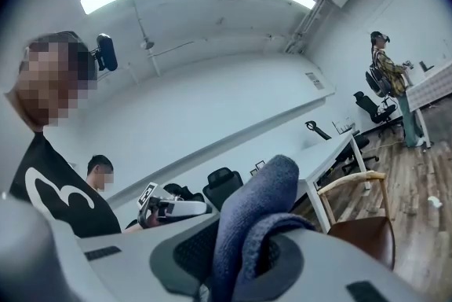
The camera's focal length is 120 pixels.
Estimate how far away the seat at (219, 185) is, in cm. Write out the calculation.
Actual span ≈ 45.8 cm
Opposite edges: (208, 199), (232, 171)
Apparent span = √((232 − 208)² + (199 − 171)²) = 37 px
Distance from the camera = focal length × actual span / apparent span = 120 × 45.8 / 37 = 148.5 cm
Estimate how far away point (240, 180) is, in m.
1.530
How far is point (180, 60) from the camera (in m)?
1.571
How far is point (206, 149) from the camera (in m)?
1.578
